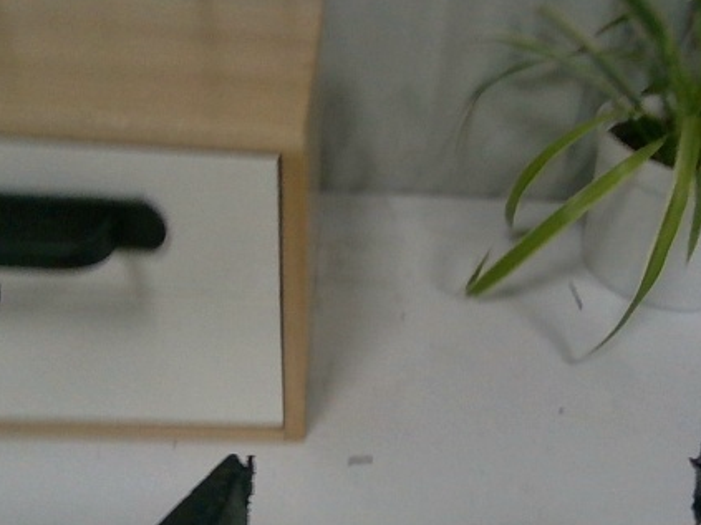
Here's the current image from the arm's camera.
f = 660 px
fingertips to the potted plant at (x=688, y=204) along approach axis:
369 millimetres
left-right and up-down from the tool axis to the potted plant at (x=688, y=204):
204 millimetres to the right, then 99 millimetres down
